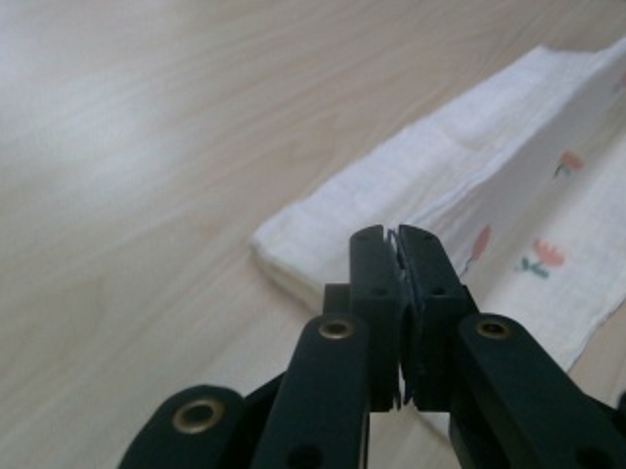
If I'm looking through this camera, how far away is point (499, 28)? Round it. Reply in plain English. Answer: The range from the camera to point (499, 28) is 36 cm.
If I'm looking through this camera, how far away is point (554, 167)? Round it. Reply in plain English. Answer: The range from the camera to point (554, 167) is 24 cm.
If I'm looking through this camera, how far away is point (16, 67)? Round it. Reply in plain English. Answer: The range from the camera to point (16, 67) is 29 cm.
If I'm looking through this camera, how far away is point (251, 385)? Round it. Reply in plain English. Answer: The range from the camera to point (251, 385) is 16 cm.
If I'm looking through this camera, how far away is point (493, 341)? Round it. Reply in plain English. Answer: The range from the camera to point (493, 341) is 7 cm.
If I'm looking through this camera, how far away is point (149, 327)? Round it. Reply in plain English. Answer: The range from the camera to point (149, 327) is 18 cm.
